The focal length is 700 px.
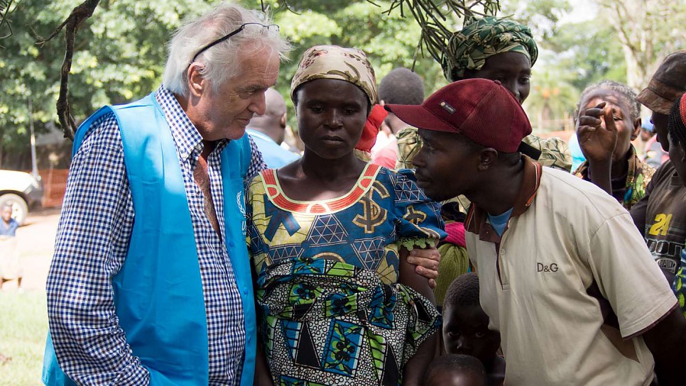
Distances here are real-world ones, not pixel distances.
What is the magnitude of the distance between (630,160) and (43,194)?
69.0 ft

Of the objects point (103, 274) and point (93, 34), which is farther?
point (93, 34)

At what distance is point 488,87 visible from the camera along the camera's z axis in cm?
225

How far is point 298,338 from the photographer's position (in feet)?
7.82

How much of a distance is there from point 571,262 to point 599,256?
85mm

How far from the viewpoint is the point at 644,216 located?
2982 mm

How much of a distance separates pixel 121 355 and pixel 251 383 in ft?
1.65

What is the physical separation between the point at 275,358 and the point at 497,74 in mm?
1508

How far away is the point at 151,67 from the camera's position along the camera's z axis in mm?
17828

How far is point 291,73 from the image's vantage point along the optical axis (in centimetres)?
1683

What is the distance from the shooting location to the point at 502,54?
2.95 metres

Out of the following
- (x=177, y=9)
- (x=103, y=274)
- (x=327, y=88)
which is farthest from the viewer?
(x=177, y=9)

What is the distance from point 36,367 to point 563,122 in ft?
121

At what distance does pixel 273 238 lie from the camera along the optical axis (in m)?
2.47

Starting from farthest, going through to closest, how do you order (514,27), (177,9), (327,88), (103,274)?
(177,9), (514,27), (327,88), (103,274)

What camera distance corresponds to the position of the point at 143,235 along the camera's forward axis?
2199 mm

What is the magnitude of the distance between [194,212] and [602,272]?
4.30ft

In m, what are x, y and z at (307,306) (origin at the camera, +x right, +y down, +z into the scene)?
(-0.12, 0.39, 2.37)

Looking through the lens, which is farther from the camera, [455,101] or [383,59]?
[383,59]

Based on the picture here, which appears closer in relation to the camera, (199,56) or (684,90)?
(199,56)

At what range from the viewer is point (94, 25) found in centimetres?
1630

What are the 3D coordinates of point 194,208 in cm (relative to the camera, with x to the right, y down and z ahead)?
(-50, 5, 234)

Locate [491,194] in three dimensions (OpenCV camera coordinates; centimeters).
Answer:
(49, 0, 230)
